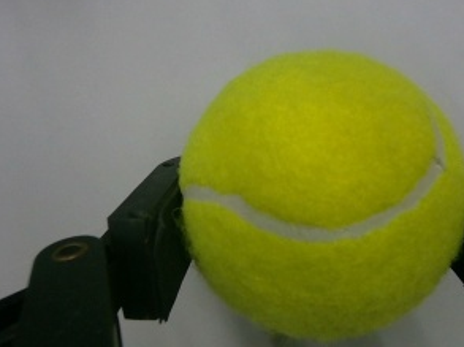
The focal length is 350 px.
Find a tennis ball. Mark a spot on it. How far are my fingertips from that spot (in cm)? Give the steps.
Where the fingertips would meet: at (310, 176), depth: about 11.2 cm
Tennis ball: at (323, 171), depth: about 5.9 cm
Ahead = object depth - fingertip depth = 5.9 - 11.2 = -5.3 cm
Right of the fingertips: about -0.2 cm
Down from the fingertips: about -0.4 cm
Straight-line distance = sqrt(ahead^2 + right^2 + down^2) = sqrt((-5.3)^2 + (-0.2)^2 + (-0.4)^2) = 5.3 cm
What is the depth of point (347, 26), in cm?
16.2
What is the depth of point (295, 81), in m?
0.067
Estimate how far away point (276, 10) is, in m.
0.166
